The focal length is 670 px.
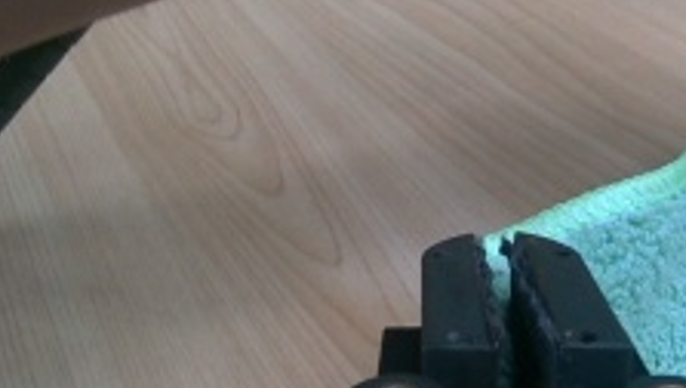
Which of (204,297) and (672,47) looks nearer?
(204,297)

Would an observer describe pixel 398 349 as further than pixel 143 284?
No

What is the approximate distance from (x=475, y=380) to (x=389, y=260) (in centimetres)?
12.7

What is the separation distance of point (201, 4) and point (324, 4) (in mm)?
60

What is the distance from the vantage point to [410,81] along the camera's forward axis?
27.1 cm

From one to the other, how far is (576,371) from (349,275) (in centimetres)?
13.1

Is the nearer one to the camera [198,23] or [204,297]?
[204,297]

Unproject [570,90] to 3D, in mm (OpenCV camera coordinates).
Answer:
(88, -40, 253)

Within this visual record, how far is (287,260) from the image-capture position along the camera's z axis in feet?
0.688

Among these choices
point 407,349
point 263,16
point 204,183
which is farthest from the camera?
point 263,16

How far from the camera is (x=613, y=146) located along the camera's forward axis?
227 mm

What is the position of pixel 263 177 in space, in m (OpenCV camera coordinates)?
(-0.027, -0.005, 0.240)

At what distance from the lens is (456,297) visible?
0.088 metres

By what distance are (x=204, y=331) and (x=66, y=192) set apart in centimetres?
8.7

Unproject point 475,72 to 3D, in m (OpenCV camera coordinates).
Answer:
(0.054, -0.049, 0.270)

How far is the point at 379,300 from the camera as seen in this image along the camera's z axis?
0.632 feet

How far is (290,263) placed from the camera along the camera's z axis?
0.209 m

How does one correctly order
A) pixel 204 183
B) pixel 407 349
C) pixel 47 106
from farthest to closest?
pixel 47 106 → pixel 204 183 → pixel 407 349

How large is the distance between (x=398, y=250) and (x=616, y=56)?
135mm

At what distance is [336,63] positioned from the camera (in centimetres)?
28.7

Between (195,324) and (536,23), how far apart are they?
19.5 centimetres

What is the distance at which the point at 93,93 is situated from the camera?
293 mm

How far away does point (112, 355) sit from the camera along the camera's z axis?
0.632 feet
